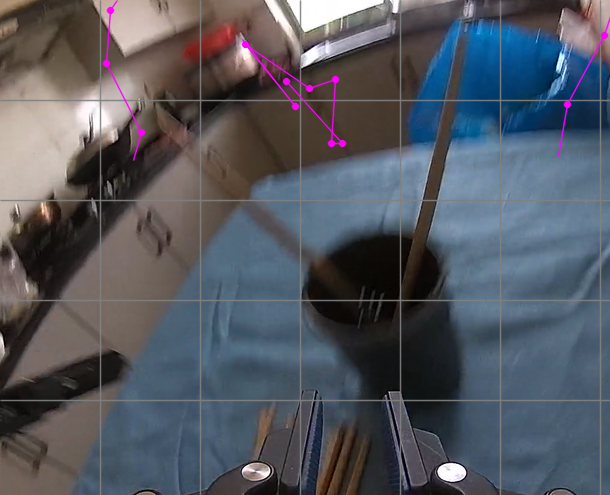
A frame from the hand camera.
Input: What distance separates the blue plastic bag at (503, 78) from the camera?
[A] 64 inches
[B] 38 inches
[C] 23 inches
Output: C
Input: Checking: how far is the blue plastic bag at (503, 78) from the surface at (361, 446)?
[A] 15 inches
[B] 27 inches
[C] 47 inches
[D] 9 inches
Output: B
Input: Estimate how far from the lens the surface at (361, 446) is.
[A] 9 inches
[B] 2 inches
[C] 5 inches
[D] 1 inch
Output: A
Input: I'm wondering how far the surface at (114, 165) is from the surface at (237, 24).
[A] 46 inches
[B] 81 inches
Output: A
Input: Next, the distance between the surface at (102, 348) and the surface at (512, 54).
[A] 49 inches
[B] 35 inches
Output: A
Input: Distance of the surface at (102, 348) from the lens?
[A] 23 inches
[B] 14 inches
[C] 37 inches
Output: C
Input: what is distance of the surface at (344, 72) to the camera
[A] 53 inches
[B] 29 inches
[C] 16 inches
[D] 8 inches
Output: A
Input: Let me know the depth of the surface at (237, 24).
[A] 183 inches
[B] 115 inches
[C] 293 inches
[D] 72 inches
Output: D
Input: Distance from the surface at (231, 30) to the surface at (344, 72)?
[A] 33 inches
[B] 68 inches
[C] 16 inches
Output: A
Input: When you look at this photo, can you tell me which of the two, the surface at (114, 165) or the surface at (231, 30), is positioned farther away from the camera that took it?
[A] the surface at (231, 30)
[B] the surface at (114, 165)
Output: A
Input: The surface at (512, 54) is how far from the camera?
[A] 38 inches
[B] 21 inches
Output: B
